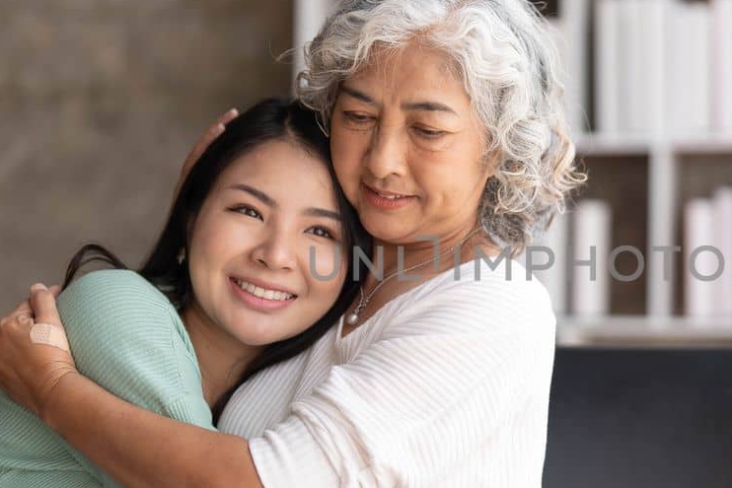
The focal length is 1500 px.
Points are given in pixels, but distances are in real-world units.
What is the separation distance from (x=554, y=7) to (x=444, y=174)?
2.15 meters

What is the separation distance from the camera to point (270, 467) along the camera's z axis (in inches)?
56.7

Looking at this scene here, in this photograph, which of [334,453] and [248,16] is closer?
[334,453]

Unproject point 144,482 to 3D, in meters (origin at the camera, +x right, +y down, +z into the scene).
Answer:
(-0.21, 0.23, 1.48)

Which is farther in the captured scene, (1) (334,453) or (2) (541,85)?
(2) (541,85)

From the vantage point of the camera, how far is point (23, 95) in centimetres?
412

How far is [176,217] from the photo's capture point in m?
1.81

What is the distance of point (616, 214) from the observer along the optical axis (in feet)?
12.0

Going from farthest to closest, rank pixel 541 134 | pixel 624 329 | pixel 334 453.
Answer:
pixel 624 329 > pixel 541 134 > pixel 334 453

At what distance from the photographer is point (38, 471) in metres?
1.64

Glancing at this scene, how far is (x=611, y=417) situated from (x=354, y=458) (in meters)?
0.55

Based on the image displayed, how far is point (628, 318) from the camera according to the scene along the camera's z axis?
343 cm

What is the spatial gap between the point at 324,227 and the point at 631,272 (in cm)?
201

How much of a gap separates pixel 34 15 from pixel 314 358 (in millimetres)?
2653

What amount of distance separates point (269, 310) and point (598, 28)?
6.43ft

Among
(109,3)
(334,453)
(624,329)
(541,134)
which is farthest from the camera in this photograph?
(109,3)

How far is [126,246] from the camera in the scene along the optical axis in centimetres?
401

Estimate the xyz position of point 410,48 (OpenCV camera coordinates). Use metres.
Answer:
(0.05, -0.22, 1.66)

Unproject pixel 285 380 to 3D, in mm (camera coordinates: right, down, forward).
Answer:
(-90, 154, 1718)

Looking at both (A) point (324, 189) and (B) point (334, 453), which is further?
(A) point (324, 189)

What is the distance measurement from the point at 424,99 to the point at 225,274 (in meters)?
0.30

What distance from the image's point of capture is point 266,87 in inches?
154

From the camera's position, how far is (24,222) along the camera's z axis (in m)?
4.11
